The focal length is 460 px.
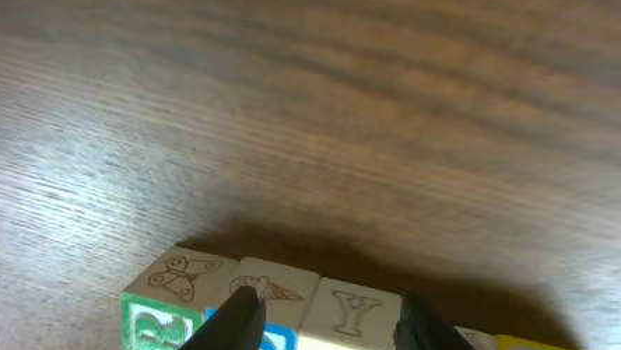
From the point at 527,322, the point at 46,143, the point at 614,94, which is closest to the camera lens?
the point at 614,94

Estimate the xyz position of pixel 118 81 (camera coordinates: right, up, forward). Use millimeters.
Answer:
(-68, 33, 160)

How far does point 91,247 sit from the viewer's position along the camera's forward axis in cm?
19.0

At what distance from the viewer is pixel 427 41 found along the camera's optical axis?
0.128 m

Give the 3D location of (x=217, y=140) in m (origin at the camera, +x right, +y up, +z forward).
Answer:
(-0.032, 0.012, 0.158)

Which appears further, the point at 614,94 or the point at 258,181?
the point at 258,181

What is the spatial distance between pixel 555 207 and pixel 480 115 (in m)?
0.037

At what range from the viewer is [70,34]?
159 millimetres

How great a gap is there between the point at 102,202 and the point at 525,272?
15.6 cm

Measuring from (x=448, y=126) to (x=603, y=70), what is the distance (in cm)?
4.4

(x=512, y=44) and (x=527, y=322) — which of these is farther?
(x=527, y=322)

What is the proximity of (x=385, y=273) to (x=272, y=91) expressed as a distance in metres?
0.073

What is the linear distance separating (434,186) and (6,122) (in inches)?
6.47

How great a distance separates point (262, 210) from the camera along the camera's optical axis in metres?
0.163

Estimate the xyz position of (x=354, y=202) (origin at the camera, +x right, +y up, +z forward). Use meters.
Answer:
(0.015, -0.009, 0.152)

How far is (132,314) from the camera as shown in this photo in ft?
0.498

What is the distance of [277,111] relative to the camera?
5.82 inches

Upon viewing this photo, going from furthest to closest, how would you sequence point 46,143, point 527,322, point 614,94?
point 46,143 > point 527,322 > point 614,94

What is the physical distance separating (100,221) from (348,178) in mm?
104

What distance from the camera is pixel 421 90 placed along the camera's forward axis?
13.4 centimetres

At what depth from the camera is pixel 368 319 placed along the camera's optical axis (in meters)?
0.145

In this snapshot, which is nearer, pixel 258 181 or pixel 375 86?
pixel 375 86

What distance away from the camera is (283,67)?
0.468 ft
